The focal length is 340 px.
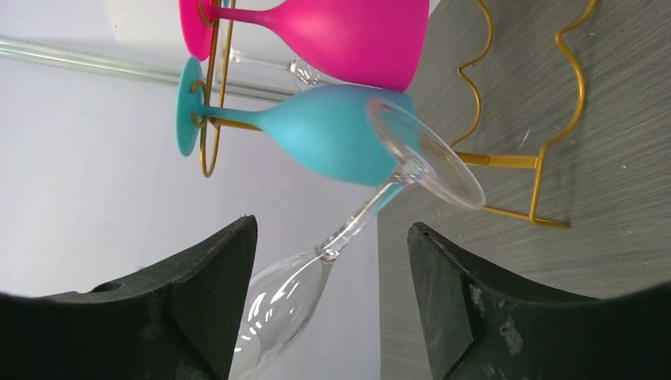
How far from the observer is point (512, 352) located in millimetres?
63

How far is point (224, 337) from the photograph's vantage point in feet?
0.362

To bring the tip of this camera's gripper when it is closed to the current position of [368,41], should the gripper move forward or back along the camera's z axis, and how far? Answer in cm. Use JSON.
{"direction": "forward", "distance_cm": 9.2}

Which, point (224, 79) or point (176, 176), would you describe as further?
point (176, 176)

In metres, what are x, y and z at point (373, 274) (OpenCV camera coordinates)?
(0.084, 0.198, 0.816)

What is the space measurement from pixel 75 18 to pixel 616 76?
34.75 inches

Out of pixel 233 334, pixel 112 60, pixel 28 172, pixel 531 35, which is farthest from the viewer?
pixel 112 60

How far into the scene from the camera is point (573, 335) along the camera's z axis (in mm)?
50

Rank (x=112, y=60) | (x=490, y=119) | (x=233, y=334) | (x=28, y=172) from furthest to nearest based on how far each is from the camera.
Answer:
1. (x=112, y=60)
2. (x=28, y=172)
3. (x=490, y=119)
4. (x=233, y=334)

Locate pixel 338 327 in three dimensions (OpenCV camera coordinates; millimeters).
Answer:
(1, 303, 758)

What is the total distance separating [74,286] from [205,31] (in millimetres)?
629

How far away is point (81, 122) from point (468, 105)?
2.563ft

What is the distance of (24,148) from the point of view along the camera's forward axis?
2.251 ft

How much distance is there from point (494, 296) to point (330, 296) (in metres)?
0.738

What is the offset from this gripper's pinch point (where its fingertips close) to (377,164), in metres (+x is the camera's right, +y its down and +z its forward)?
(0.034, -0.037, 0.110)

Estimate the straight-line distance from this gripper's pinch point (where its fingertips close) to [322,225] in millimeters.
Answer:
673

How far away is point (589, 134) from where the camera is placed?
30.9 centimetres

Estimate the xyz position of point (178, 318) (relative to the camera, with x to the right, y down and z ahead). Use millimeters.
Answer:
(-36, 29, 77)

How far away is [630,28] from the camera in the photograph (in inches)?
11.20

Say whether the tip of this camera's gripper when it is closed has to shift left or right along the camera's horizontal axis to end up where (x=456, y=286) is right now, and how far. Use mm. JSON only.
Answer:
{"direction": "right", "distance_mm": 35}

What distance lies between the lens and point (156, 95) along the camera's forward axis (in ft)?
2.618

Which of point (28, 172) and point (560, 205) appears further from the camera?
point (28, 172)

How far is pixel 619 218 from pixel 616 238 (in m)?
0.016

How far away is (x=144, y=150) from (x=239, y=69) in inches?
11.09

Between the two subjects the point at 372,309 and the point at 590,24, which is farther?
the point at 372,309

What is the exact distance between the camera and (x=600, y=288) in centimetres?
28.5

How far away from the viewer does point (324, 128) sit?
25.0 cm
